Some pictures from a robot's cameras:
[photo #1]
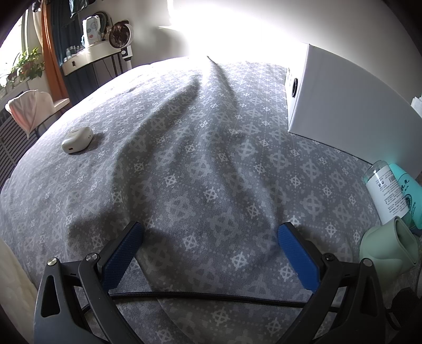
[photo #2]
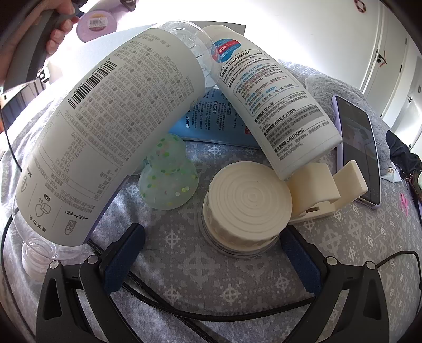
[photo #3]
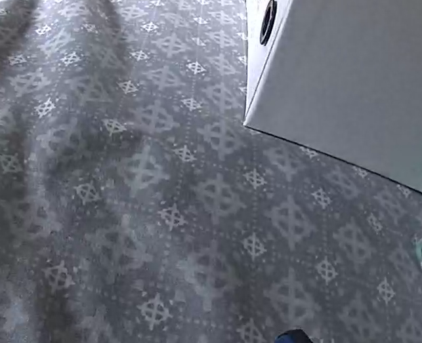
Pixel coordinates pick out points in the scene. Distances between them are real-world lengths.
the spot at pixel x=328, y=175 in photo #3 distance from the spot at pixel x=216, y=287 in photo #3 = 0.09 meters.
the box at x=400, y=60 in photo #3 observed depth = 0.17 meters.
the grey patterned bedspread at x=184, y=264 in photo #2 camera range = 0.09 meters.
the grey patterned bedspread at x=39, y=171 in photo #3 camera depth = 0.14 meters.
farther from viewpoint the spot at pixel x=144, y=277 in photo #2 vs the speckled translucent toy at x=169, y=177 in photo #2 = The speckled translucent toy at x=169, y=177 in photo #2.
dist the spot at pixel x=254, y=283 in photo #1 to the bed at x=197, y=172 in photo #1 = 0.09 meters.
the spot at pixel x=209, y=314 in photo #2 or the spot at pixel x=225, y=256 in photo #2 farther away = The spot at pixel x=225, y=256 in photo #2.
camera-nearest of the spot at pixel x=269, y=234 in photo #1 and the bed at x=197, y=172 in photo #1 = The spot at pixel x=269, y=234 in photo #1.
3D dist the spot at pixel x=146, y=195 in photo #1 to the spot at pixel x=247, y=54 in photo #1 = 1.10 meters.
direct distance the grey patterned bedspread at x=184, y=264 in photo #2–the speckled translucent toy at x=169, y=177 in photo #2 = 0.06 meters.
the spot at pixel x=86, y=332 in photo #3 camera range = 0.11 meters.
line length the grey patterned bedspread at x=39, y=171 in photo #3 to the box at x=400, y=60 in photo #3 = 0.17 meters.
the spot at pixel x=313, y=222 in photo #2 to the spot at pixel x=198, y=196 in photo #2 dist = 0.09 meters.
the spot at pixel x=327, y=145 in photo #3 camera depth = 0.20 meters.
